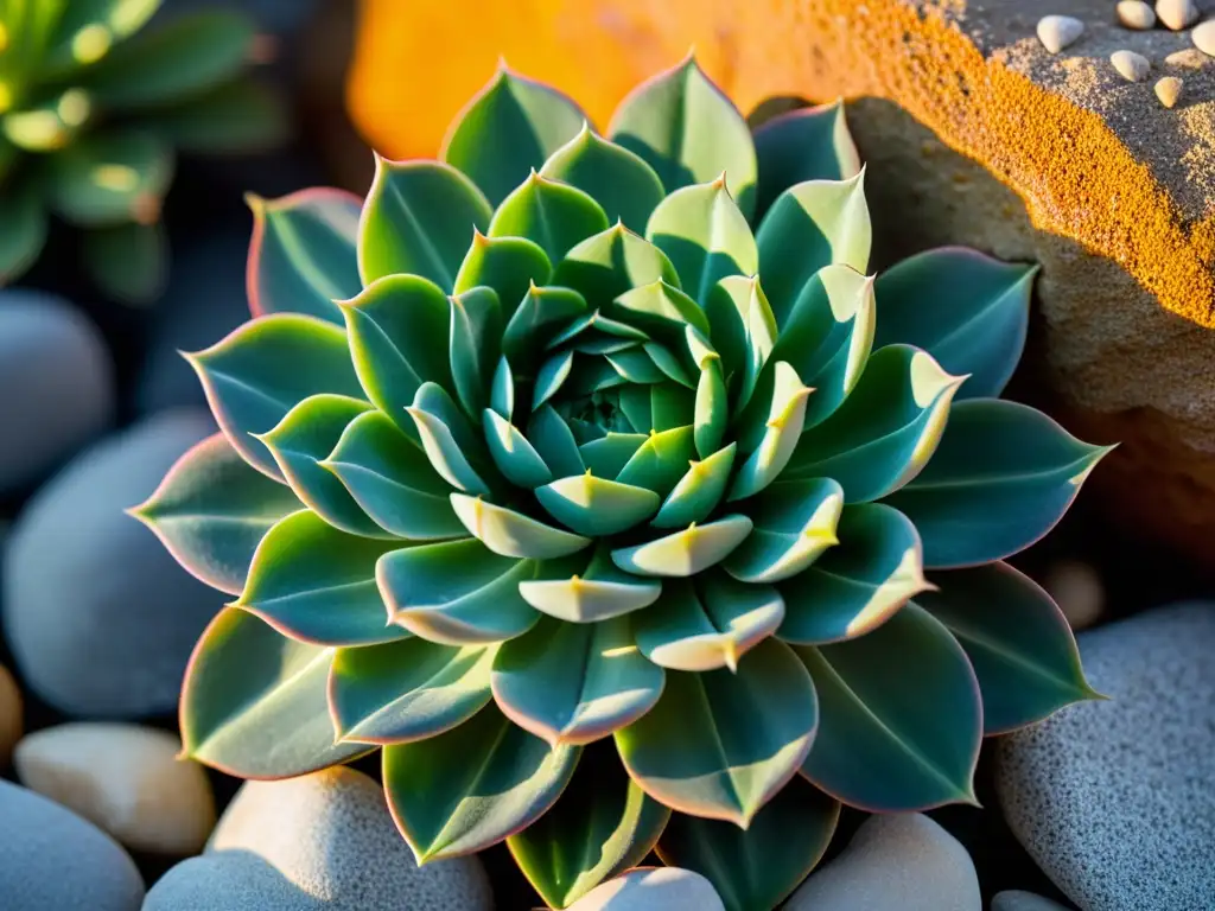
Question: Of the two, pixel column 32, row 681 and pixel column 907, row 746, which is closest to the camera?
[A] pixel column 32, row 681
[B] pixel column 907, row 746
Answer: B

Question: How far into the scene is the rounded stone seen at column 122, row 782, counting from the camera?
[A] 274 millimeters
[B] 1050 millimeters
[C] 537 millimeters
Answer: A

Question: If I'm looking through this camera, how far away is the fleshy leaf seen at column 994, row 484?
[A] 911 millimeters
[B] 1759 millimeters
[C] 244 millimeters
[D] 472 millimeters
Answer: C

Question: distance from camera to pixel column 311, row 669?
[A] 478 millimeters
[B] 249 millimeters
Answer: B

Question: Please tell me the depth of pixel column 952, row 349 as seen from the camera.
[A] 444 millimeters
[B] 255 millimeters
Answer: B

